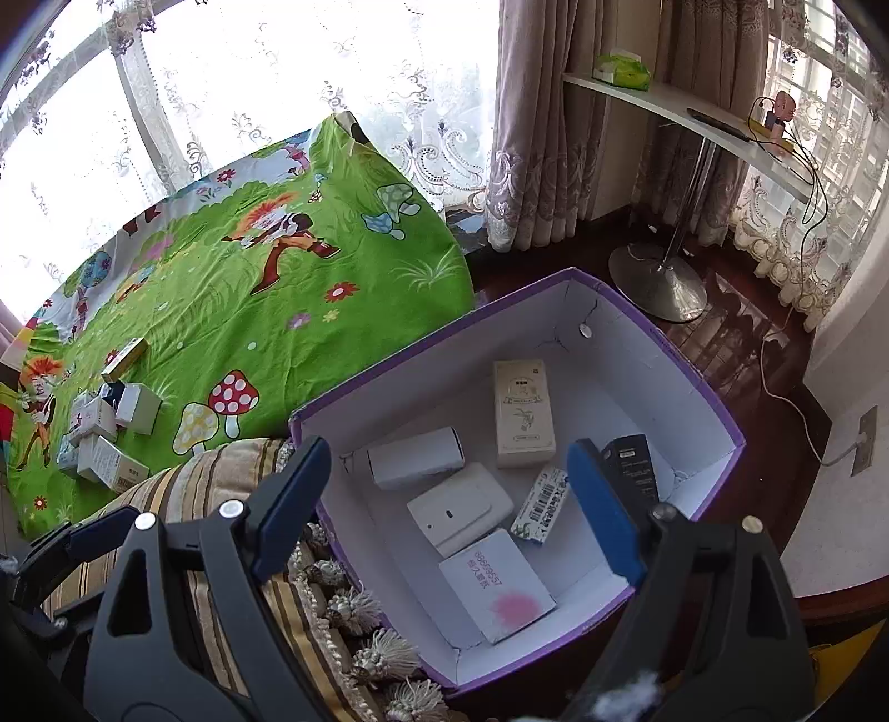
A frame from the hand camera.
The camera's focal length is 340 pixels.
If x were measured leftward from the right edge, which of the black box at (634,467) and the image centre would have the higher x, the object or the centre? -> The centre
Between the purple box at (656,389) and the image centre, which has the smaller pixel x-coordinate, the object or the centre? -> The centre
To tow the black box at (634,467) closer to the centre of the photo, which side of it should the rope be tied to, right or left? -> Left
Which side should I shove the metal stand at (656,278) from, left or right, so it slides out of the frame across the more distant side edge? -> Right
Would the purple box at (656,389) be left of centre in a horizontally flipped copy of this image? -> Yes
